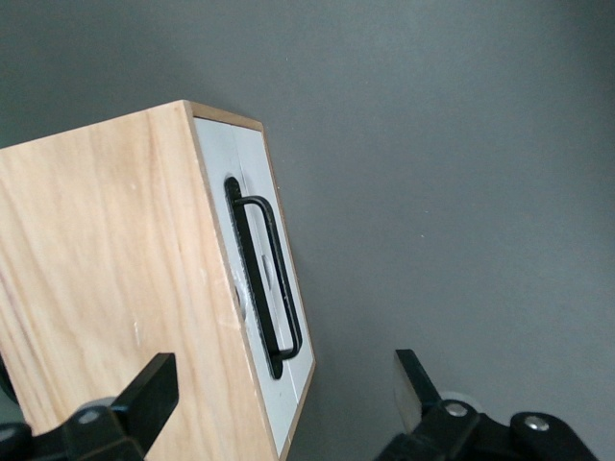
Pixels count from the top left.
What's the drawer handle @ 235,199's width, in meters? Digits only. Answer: 0.04
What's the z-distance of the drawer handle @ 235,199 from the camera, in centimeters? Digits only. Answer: 34
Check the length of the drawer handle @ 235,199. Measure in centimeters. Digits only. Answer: 17
